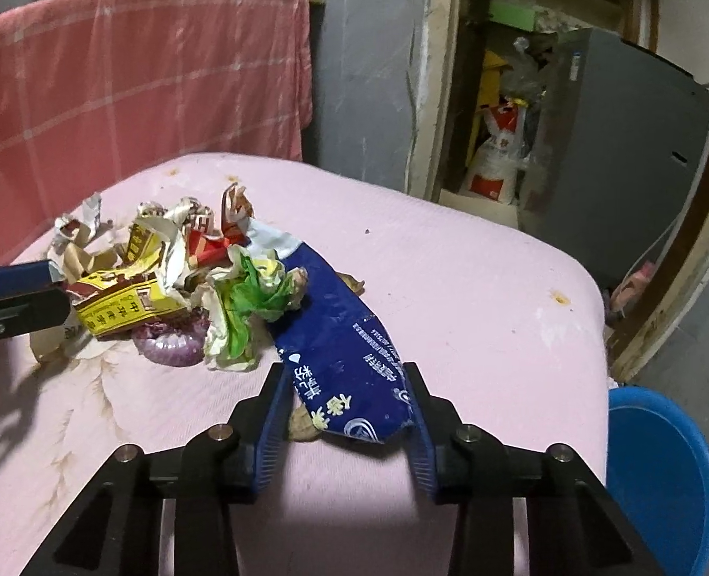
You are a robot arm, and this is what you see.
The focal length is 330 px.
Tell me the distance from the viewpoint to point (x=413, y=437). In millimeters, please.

Looking through the camera, point (x=413, y=437) is about 93 millimeters away.

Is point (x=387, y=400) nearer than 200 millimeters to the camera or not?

Yep.

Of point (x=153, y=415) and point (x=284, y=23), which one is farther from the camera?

Of the two, point (x=284, y=23) and point (x=153, y=415), the farther is point (x=284, y=23).

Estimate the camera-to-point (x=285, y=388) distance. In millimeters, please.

Point (x=285, y=388) lies at roughly 106 millimeters from the camera.

